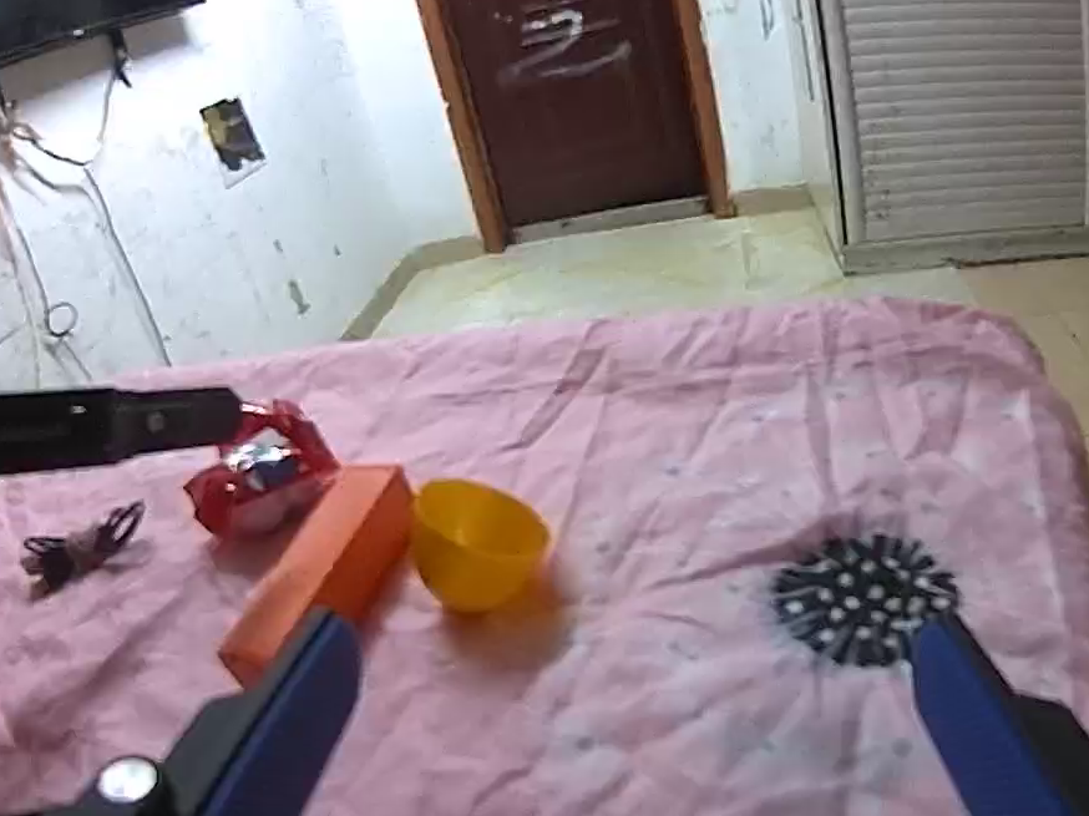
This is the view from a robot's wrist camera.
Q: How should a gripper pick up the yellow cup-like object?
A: Gently, by its rim or sides.
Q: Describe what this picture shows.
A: A gripper with blue-tipped fingers reaches over a pink cloth holding several small objects, in a room with a dark door and scuffed white walls.
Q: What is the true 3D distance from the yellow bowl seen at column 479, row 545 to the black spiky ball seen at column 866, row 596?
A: 11.3 cm.
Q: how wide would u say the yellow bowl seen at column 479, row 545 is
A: 4.2 cm.
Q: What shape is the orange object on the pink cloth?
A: It is a long rectangular block.
